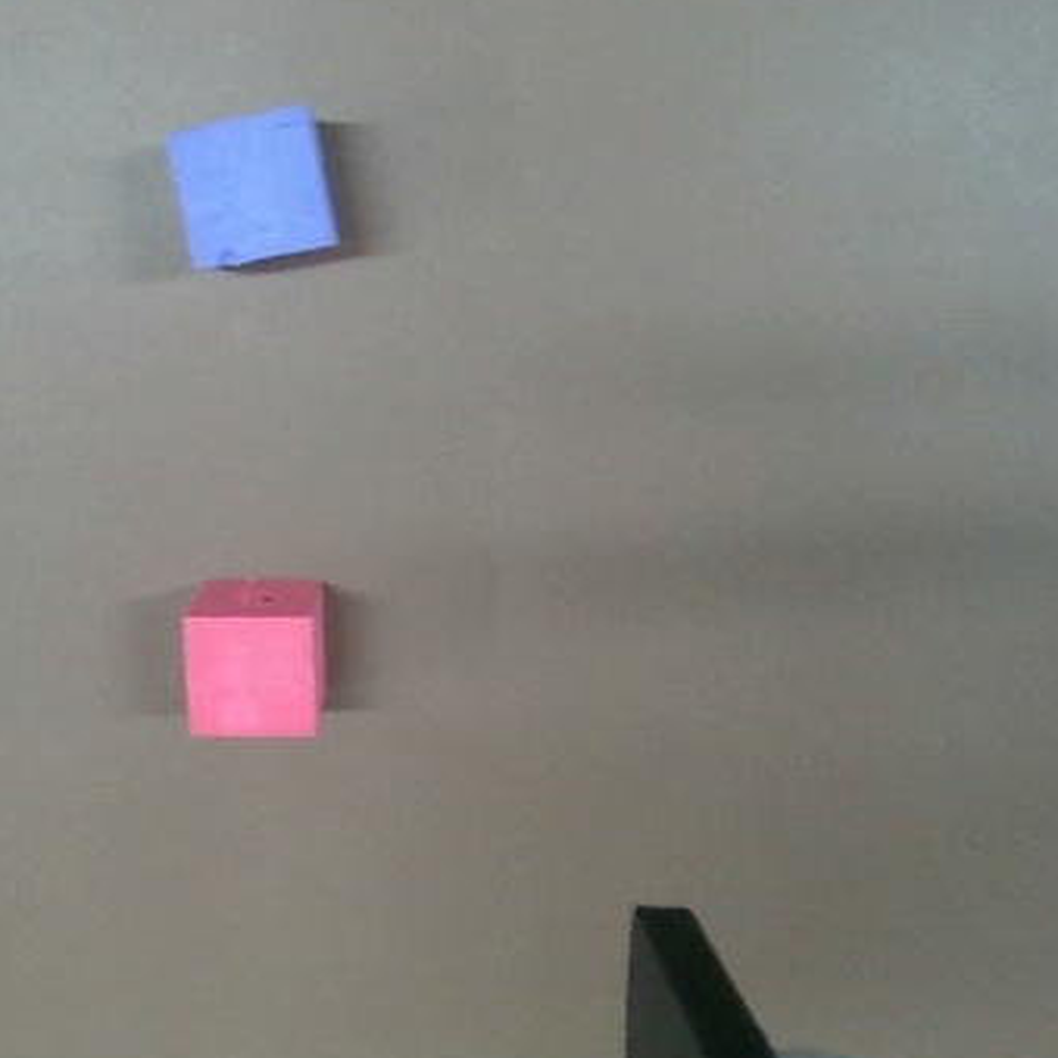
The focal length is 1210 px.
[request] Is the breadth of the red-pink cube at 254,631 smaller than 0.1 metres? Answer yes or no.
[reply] yes
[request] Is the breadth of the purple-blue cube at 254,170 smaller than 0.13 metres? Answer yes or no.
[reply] yes
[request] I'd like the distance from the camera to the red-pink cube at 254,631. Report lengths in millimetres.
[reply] Roughly 557 millimetres.
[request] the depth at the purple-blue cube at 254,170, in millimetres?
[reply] It's 511 millimetres away.
